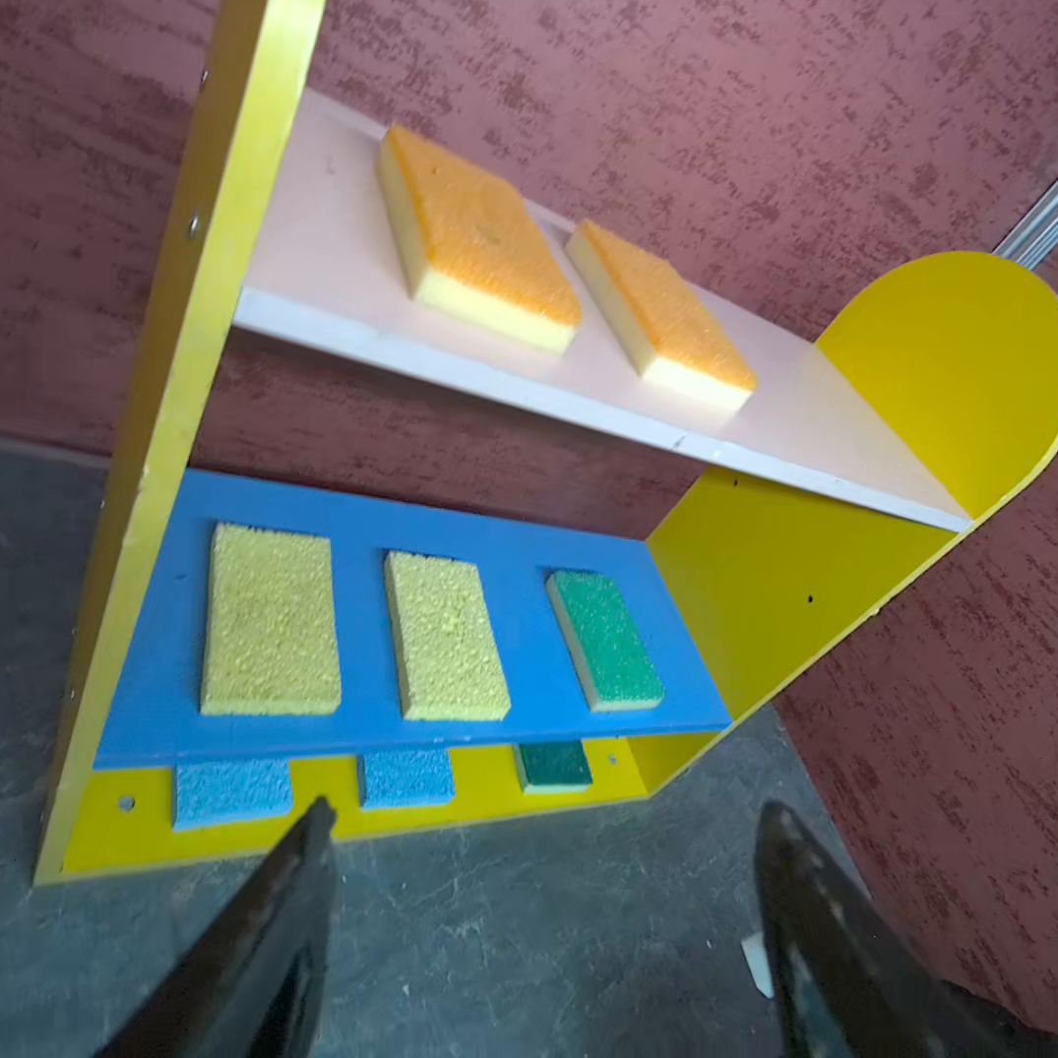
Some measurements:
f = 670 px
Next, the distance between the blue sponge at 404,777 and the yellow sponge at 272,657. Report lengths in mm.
192mm
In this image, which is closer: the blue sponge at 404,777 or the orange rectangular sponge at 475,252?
the orange rectangular sponge
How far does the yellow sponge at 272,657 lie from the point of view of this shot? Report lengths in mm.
396mm
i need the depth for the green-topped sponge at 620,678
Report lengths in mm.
535mm
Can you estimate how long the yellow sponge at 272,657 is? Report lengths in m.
0.119m
